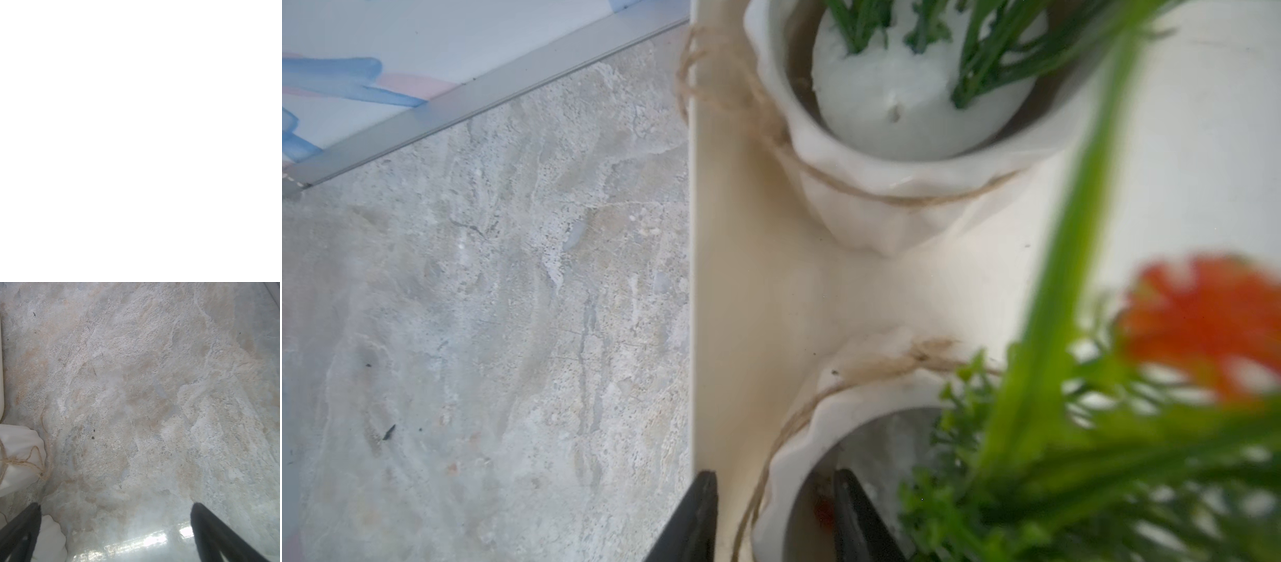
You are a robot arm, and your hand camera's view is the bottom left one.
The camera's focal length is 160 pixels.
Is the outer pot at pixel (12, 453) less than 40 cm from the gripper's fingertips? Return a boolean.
True
